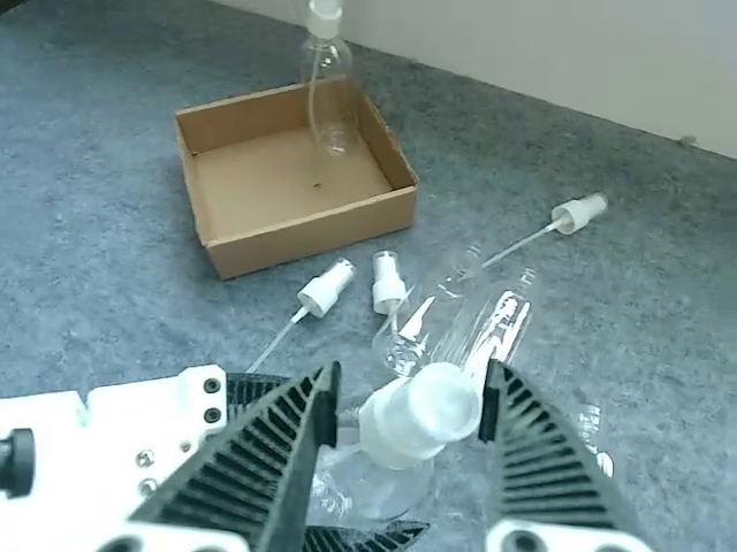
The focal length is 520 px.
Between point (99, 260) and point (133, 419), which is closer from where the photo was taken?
point (133, 419)

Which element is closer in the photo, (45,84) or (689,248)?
(689,248)

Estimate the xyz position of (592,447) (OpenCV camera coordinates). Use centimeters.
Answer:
(12.3, 10.0, 30.4)

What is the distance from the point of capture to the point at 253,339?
1.138ft

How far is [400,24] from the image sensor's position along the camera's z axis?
1.669 feet

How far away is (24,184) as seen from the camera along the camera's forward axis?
0.431 metres

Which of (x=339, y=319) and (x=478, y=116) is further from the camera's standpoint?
(x=478, y=116)

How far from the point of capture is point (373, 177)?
43.0 cm

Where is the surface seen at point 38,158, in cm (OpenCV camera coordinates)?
(-29.7, -10.3, 44.9)

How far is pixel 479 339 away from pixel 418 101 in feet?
0.828

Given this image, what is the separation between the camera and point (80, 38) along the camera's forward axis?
0.555m

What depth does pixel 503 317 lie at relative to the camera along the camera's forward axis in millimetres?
354

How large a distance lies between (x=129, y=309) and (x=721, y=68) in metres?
0.473

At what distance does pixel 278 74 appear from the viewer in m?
0.515

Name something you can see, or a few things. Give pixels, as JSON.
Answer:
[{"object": "bottle", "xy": [369, 484]}]

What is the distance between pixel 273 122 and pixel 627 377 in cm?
34.1

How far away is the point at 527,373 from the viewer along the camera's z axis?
331 millimetres

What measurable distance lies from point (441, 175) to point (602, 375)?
7.91 inches
